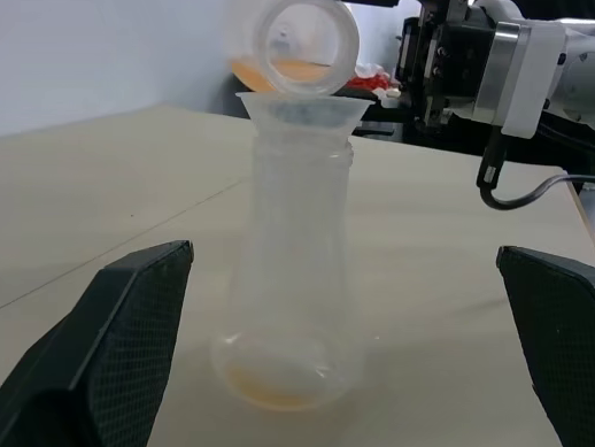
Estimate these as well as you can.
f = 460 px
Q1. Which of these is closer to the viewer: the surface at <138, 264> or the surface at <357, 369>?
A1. The surface at <138, 264> is closest.

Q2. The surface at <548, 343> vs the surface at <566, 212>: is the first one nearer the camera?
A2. Yes

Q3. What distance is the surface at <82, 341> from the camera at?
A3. About 0.062 m.

